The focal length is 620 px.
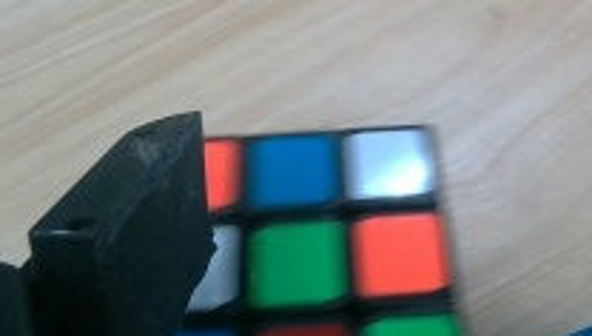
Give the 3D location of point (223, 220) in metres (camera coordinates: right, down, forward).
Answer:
(-0.013, 0.009, 0.115)

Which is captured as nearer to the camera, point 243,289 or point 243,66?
point 243,289

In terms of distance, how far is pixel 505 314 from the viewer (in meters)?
0.16

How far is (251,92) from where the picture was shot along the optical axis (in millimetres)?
198

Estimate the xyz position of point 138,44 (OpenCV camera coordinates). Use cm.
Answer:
(-5.2, -4.2, 21.1)

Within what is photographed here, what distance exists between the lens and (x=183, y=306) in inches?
4.09

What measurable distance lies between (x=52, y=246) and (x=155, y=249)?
0.01 m

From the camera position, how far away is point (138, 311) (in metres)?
0.08

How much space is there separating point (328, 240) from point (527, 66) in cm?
11.9

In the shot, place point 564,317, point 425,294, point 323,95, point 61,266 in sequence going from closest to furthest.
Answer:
point 61,266, point 425,294, point 564,317, point 323,95

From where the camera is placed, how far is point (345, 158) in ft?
0.39

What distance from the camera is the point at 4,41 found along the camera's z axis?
0.704 feet

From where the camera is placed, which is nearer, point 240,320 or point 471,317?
point 240,320

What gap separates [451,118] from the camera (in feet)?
0.62

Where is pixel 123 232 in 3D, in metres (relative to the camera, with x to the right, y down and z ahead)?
(-0.019, 0.007, 0.072)

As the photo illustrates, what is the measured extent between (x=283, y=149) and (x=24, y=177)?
0.336ft

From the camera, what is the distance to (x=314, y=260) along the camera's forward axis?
110 millimetres

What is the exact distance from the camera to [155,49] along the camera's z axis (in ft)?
0.69

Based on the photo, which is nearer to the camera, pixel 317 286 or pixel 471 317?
pixel 317 286

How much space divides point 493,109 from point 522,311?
63mm

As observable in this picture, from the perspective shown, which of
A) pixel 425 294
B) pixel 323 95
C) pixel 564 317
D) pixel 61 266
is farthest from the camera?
pixel 323 95

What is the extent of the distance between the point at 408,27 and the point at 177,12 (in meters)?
0.08

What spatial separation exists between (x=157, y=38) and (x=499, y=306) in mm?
138
